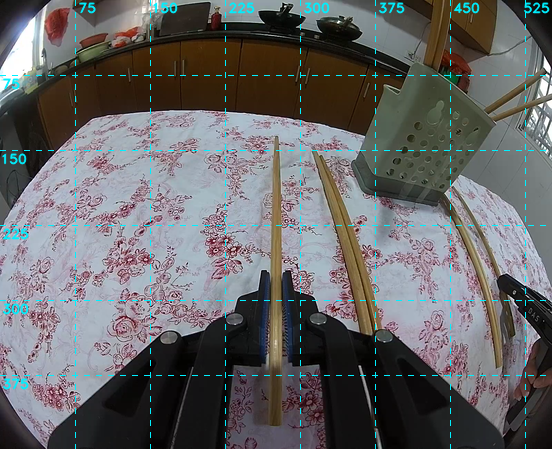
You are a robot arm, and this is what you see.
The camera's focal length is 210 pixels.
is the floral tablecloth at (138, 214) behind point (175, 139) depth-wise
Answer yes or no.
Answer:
no
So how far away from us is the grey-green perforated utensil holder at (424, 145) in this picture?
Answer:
about 154 mm
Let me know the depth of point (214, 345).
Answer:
about 61 mm
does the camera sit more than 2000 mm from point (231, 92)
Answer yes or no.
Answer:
no
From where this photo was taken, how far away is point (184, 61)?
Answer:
about 906 mm
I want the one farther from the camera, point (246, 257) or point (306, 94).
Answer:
point (306, 94)
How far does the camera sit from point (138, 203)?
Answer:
about 150 mm
